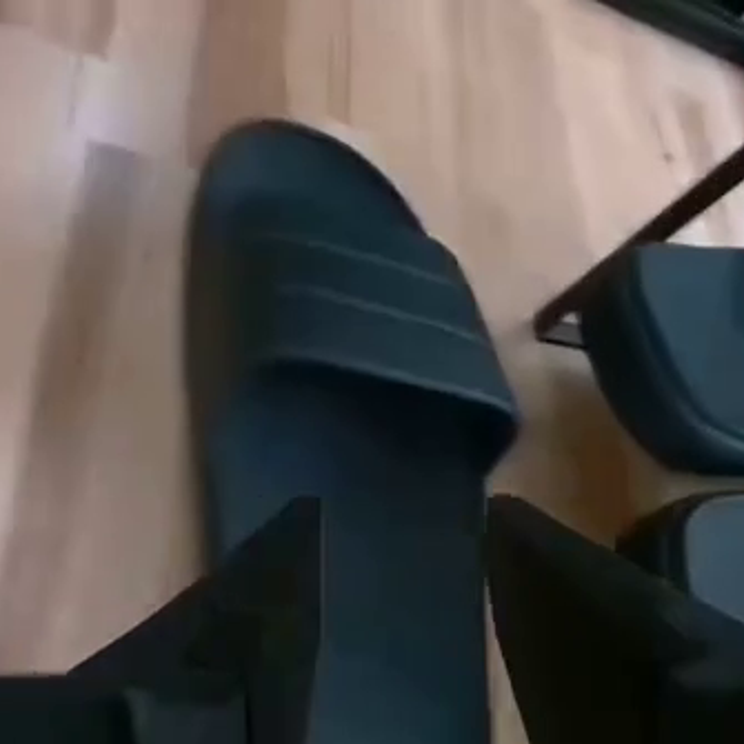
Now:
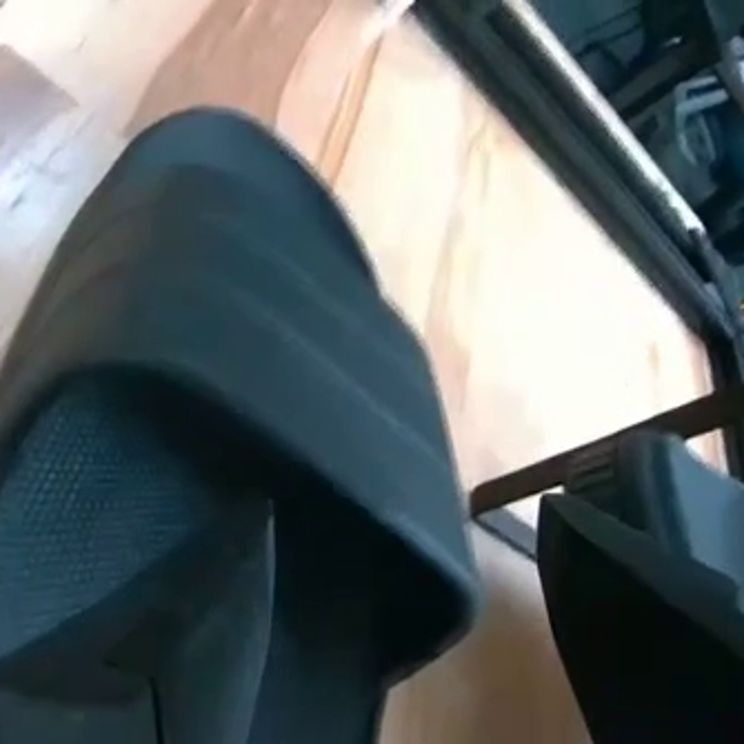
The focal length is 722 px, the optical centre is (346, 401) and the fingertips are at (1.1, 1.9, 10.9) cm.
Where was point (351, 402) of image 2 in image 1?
[410, 327]
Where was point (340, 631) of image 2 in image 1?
[441, 450]
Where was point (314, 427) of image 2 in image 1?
[379, 356]
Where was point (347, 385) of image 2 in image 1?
[405, 318]
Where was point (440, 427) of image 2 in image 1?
[469, 309]
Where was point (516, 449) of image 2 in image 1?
[564, 268]
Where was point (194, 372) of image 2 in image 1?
[301, 356]
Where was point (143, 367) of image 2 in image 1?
[269, 362]
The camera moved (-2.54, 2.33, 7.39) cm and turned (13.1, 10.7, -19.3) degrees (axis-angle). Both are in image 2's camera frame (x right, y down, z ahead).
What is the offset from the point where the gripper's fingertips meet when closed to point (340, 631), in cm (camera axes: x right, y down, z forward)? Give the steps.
Match in image 1: (441, 450)
Lens distortion: small
With the camera's turn undone = (441, 450) rotated by (-13.1, -10.7, 19.3) degrees = (258, 625)
Shift in x = 258 − 340 = -82 px
Pixels from centre = 258 − 346 = -88 px
Depth = (focal length × move right − pixels from centre × move ahead) ÷ shift = (722 × (-2.54) − (-88) × 7.39) ÷ (-82) = (-1833.88 − (-650.32)) ÷ (-82) = -1183.56 ÷ (-82) = 14.4 cm
Right of the camera = (x − centre x) × depth ÷ focal length = (340 − 346) × 14.4 ÷ 722 = -0.1 cm
Down from the camera = (y − centre y) × depth ÷ focal length = (631 − 401) × 14.4 ÷ 722 = 4.6 cm
From the fingertips = (right, down, depth) − fingertips = (-0.1, 4.6, 14.4) − (1.1, 1.9, 10.9) = (-1.2, 2.7, 3.5) cm
Would the fingertips close on that exact spot? no
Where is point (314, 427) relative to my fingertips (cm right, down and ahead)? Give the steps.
Match in image 1: (379, 356)
Lens distortion: small
With the camera's turn undone = (379, 356) rotated by (-13.1, -10.7, 19.3) degrees = (230, 511)
Shift in x = 230 − 314 = -84 px
Pixels from centre = 230 − 346 = -116 px
Depth = (focal length × move right − pixels from centre × move ahead) ÷ shift = (722 × (-2.54) − (-116) × 7.39) ÷ (-84) = (-1833.88 − (-857.24)) ÷ (-84) = -976.64 ÷ (-84) = 11.6 cm
Right of the camera = (x − centre x) × depth ÷ focal length = (314 − 346) × 11.6 ÷ 722 = -0.5 cm
Down from the camera = (y − centre y) × depth ÷ focal length = (427 − 401) × 11.6 ÷ 722 = 0.4 cm
From the fingertips = (right, down, depth) − fingertips = (-0.5, 0.4, 11.6) − (1.1, 1.9, 10.9) = (-1.6, -1.5, 0.7) cm
Would the fingertips close on that exact spot? maybe
